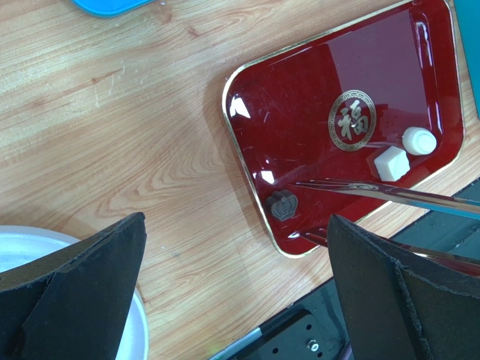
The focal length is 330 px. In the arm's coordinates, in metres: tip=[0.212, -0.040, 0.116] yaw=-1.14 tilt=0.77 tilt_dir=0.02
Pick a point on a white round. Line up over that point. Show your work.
White round: pixel (418, 140)
Spot straight below the gripper: (184, 182)
Offset right in the picture ≈ 0.229 m
Offset up in the picture ≈ 0.032 m
Picture right, in the arm's axes = (cos(yaw), sin(yaw)) = (cos(-1.14), sin(-1.14)) = (0.418, -0.909)
Picture up, in the arm's axes = (-sin(yaw), cos(yaw)) = (0.909, 0.418)
Move = offset right × picture right + offset up × picture up = 0.229 × (0.418, -0.909) + 0.032 × (0.909, 0.418) = (0.125, -0.195) m
Target = tip + move = (0.212, -0.040) + (0.125, -0.195) = (0.337, -0.235) m
Length of the move = √(0.125² + (-0.195)²) = 0.232 m
Lined up to begin with (within 0.02 m)? 0.232 ≥ 0.02, so no
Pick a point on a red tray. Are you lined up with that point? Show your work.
Red tray: pixel (304, 90)
Spot straight below the gripper: (184, 182)
Offset right in the picture ≈ 0.101 m
Offset up in the picture ≈ 0.074 m
Picture right, in the arm's axes = (cos(yaw), sin(yaw)) = (cos(-1.14), sin(-1.14)) = (0.418, -0.909)
Picture up, in the arm's axes = (-sin(yaw), cos(yaw)) = (0.909, 0.418)
Move = offset right × picture right + offset up × picture up = 0.101 × (0.418, -0.909) + 0.074 × (0.909, 0.418) = (0.109, -0.061) m
Target = tip + move = (0.212, -0.040) + (0.109, -0.061) = (0.321, -0.101) m
Length of the move = √(0.109² + (-0.061)²) = 0.125 m
Lined up (within 0.02 m)? 0.125 ≥ 0.02, so no
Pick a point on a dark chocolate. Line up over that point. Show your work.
Dark chocolate: pixel (281, 204)
Spot straight below the gripper: (184, 182)
Offset right in the picture ≈ 0.077 m
Offset up in the picture ≈ -0.019 m
Picture right, in the arm's axes = (cos(yaw), sin(yaw)) = (cos(-1.14), sin(-1.14)) = (0.418, -0.909)
Picture up, in the arm's axes = (-sin(yaw), cos(yaw)) = (0.909, 0.418)
Move = offset right × picture right + offset up × picture up = 0.077 × (0.418, -0.909) + (-0.019) × (0.909, 0.418) = (0.015, -0.078) m
Target = tip + move = (0.212, -0.040) + (0.015, -0.078) = (0.227, -0.118) m
Length of the move = √(0.015² + (-0.078)²) = 0.079 m
Lined up to begin with (within 0.02 m)? 0.079 ≥ 0.02, so no
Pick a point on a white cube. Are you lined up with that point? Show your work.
White cube: pixel (391, 163)
Spot straight below the gripper: (184, 182)
Offset right in the picture ≈ 0.192 m
Offset up in the picture ≈ 0.012 m
Picture right, in the arm's axes = (cos(yaw), sin(yaw)) = (cos(-1.14), sin(-1.14)) = (0.418, -0.909)
Picture up, in the arm's axes = (-sin(yaw), cos(yaw)) = (0.909, 0.418)
Move = offset right × picture right + offset up × picture up = 0.192 × (0.418, -0.909) + 0.012 × (0.909, 0.418) = (0.091, -0.170) m
Target = tip + move = (0.212, -0.040) + (0.091, -0.170) = (0.303, -0.210) m
Length of the move = √(0.091² + (-0.170)²) = 0.193 m
Lined up (within 0.02 m)? 0.193 ≥ 0.02, so no
